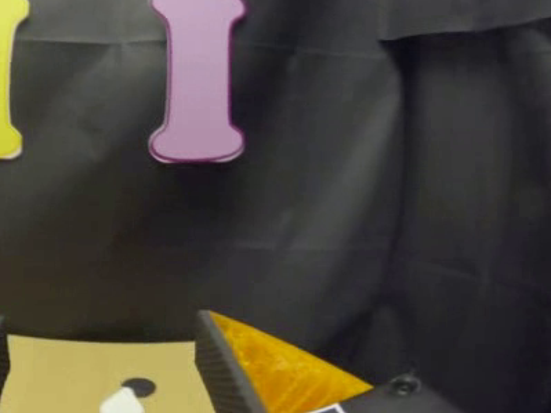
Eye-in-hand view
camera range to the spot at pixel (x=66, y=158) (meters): 0.63
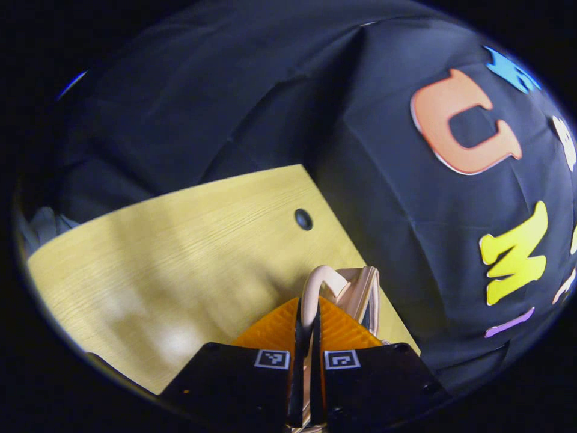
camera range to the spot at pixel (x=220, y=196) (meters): 0.27
